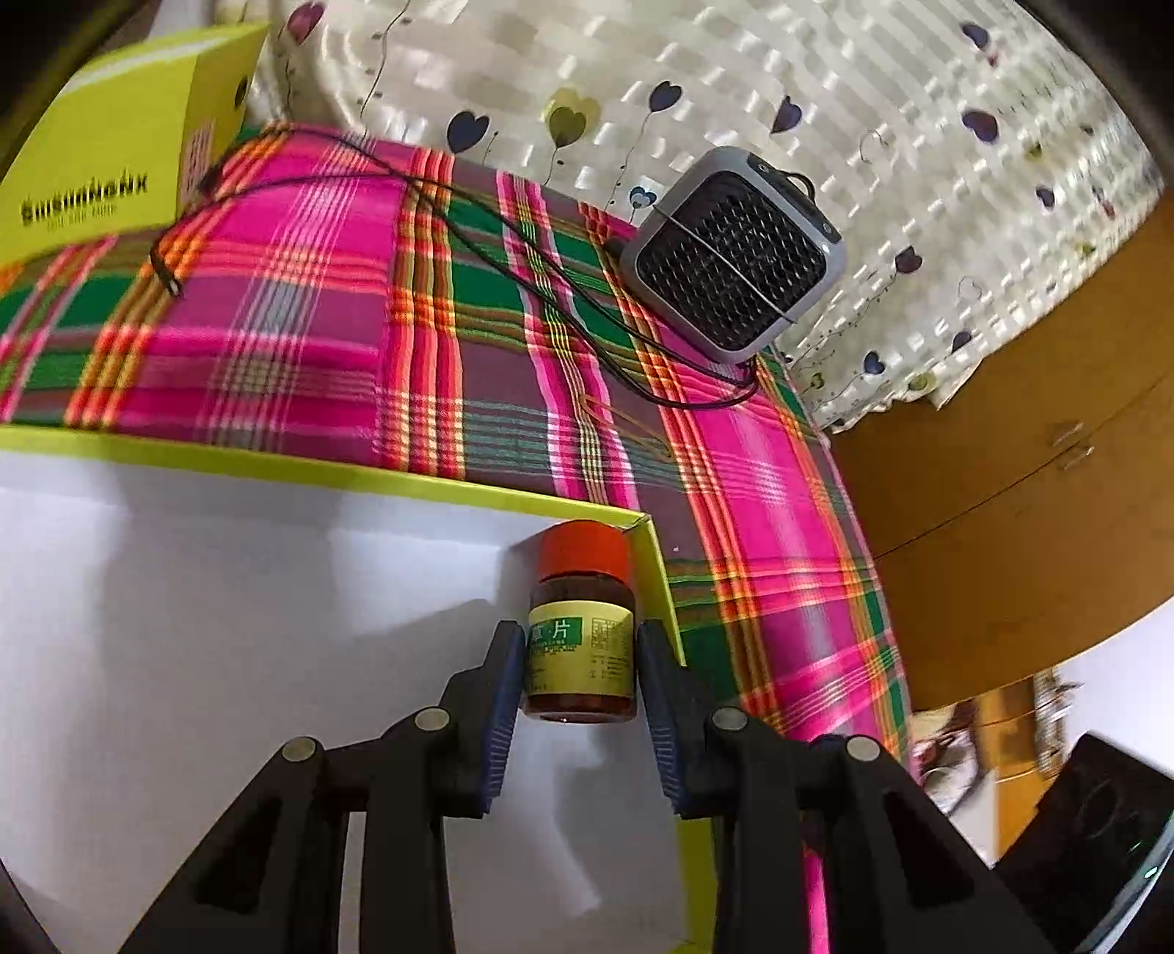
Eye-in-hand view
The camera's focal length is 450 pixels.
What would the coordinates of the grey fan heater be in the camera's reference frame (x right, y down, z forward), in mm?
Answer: (95, -185, 212)
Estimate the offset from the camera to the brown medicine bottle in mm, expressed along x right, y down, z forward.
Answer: (0, 38, 109)
